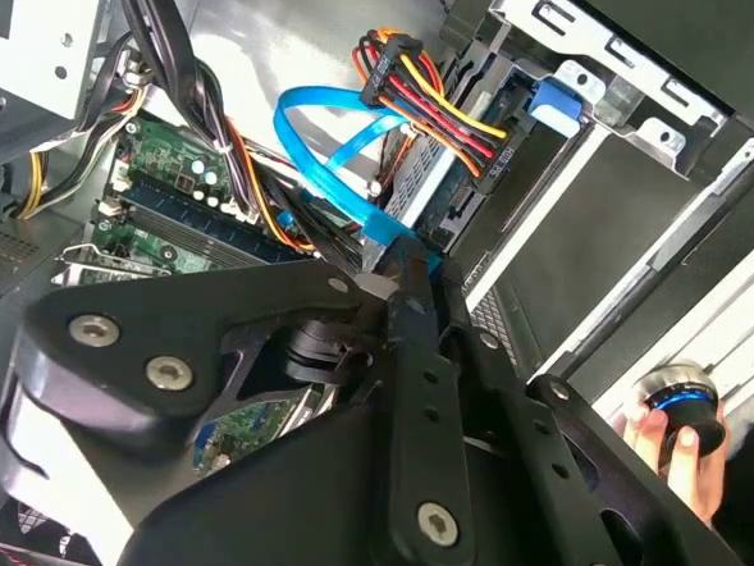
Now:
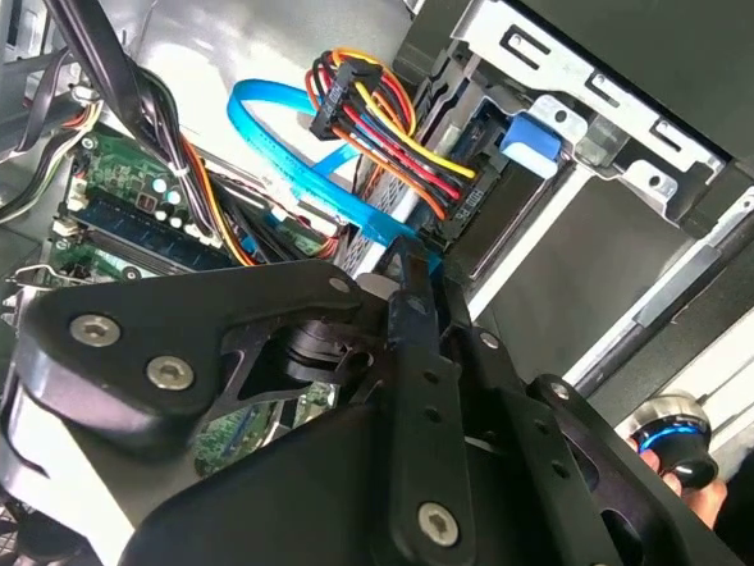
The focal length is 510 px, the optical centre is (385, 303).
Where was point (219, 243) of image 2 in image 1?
[254, 220]
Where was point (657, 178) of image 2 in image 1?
[667, 134]
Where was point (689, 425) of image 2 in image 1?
[697, 393]
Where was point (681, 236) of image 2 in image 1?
[689, 186]
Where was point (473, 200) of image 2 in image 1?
[505, 157]
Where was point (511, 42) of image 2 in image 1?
[541, 12]
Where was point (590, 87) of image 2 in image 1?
[609, 51]
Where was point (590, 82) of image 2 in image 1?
[609, 46]
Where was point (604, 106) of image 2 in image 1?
[622, 68]
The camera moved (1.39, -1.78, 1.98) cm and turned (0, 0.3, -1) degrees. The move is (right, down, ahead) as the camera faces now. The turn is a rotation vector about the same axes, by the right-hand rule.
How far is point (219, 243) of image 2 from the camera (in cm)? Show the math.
Match in image 1: (254, 220)
Lens distortion: small
Corrected for the turn = (254, 220) rotated by (0, -0.3, 1) degrees = (253, 218)
Parallax in x = 253 − 219 = 34 px
Pixels from centre = 253 − 385 = -132 px
Depth = (focal length × move right − pixels from centre × move ahead) ÷ parallax = (510 × 1.39 − (-132) × 1.98) ÷ 34 = (708.9 − (-261.36)) ÷ 34 = 970.26 ÷ 34 = 28.5 cm
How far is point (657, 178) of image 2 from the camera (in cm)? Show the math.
Match in image 1: (667, 134)
Lens distortion: small
Corrected for the turn = (667, 134) rotated by (0, -0.3, 1) degrees = (666, 139)
Parallax in y = 139 − 178 = -39 px
Pixels from centre = 139 − 303 = -164 px
Depth = (focal length × move down − pixels from centre × move ahead) ÷ parallax = (510 × (-1.78) − (-164) × 1.98) ÷ (-39) = (-907.8 − (-324.72)) ÷ (-39) = -583.08 ÷ (-39) = 15.0 cm
